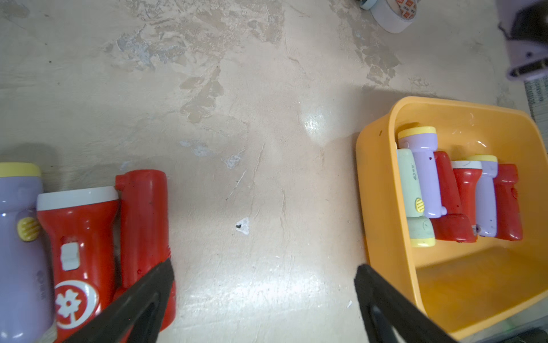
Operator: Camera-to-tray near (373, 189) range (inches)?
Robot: 9.3
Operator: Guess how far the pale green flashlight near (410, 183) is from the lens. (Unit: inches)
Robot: 9.9
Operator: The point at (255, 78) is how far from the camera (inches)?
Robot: 9.9
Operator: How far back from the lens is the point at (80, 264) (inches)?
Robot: 5.5
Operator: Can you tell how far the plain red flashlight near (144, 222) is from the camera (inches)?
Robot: 6.2
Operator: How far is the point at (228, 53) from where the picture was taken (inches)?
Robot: 9.6
